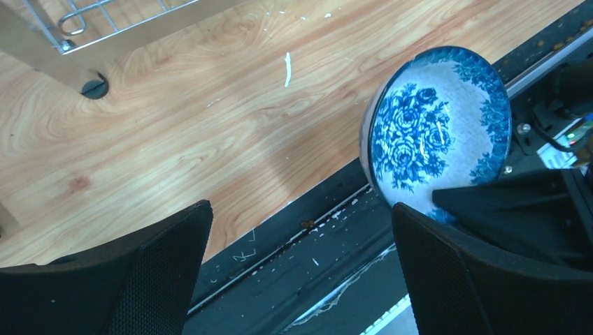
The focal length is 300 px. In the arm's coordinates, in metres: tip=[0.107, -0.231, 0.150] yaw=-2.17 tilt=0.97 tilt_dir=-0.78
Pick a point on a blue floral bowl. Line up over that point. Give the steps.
Blue floral bowl: at (435, 129)
Spot straight below the gripper: (264, 199)
Error right in the image ≈ 0.125 m
Error up in the image ≈ 0.060 m
Image right, in the arm's axes = (cos(yaw), sin(yaw)) = (cos(-2.17), sin(-2.17)) = (-0.564, -0.826)
Image up, in the arm's axes = (-sin(yaw), cos(yaw)) = (0.826, -0.564)
Move = error right * image right + error up * image up = 0.125 * (-0.564, -0.826) + 0.060 * (0.826, -0.564) = (-0.021, -0.137) m
Target = tip + move = (0.107, -0.231) + (-0.021, -0.137) = (0.086, -0.368) m
Length of the move = sqrt((-0.021)^2 + (-0.137)^2) = 0.139 m
Lined up already (within 0.02 m)? 0.139 >= 0.02, so no
